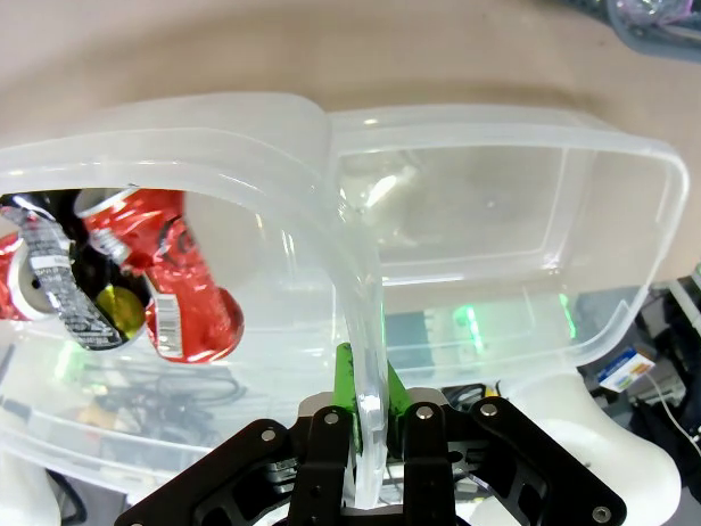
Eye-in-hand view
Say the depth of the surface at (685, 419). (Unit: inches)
65.1
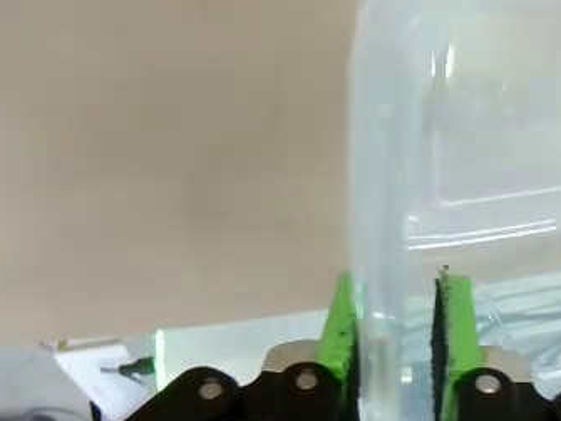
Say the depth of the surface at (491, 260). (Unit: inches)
10.2
